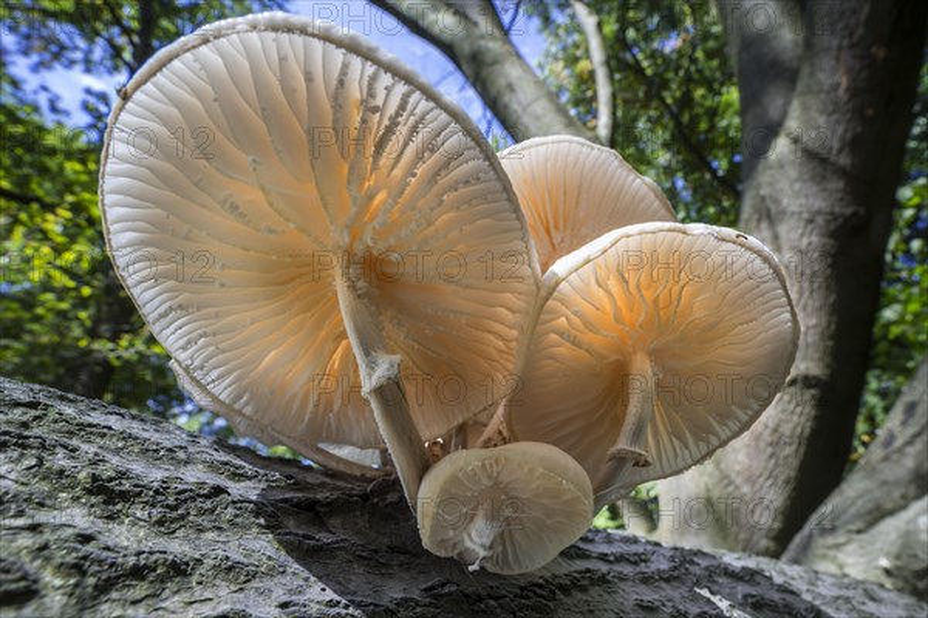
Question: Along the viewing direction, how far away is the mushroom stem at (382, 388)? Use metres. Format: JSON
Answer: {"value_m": 0.116}

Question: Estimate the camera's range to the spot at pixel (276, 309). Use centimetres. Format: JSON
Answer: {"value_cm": 13.4}

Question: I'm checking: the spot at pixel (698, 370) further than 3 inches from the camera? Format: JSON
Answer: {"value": true}

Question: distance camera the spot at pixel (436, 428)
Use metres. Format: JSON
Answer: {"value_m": 0.133}

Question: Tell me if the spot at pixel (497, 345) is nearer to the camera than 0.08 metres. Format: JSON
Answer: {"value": false}

